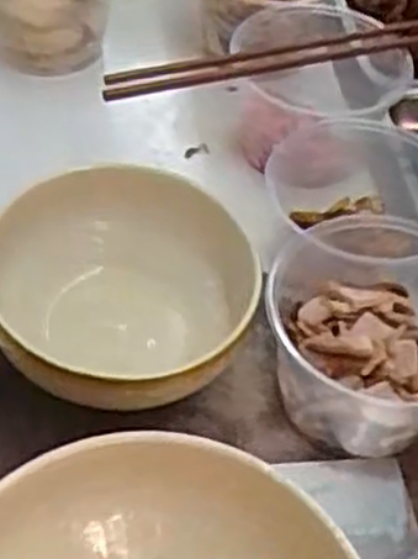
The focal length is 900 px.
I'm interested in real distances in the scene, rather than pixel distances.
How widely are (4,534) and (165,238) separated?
354mm

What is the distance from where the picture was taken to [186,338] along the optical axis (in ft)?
2.315

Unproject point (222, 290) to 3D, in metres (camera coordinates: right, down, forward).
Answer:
(0.011, 0.010, 0.727)

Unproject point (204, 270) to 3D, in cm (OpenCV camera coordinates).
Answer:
(-0.4, -0.6, 72.6)

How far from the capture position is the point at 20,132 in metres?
1.081

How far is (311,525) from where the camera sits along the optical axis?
416 millimetres

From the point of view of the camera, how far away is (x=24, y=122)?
106.5 cm

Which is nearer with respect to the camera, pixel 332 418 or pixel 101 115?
pixel 332 418

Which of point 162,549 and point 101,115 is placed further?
point 101,115

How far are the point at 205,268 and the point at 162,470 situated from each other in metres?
0.318

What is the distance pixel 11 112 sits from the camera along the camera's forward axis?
42.00 inches

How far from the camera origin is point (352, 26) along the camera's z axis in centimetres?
97.0

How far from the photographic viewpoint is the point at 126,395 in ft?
1.987

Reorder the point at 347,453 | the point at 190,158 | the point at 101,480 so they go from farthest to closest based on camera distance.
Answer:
the point at 190,158 > the point at 347,453 > the point at 101,480

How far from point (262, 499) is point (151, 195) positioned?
1.140 feet

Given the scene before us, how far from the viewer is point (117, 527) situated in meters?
0.433

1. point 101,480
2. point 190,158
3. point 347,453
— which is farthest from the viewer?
point 190,158

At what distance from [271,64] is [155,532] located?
564 millimetres

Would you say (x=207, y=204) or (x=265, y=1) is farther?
(x=265, y=1)

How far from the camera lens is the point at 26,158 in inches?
43.48

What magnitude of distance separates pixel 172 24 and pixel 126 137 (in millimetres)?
135

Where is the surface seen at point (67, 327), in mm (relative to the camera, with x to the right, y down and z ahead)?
(-117, 40, 737)

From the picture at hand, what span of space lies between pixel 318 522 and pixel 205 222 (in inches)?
13.65
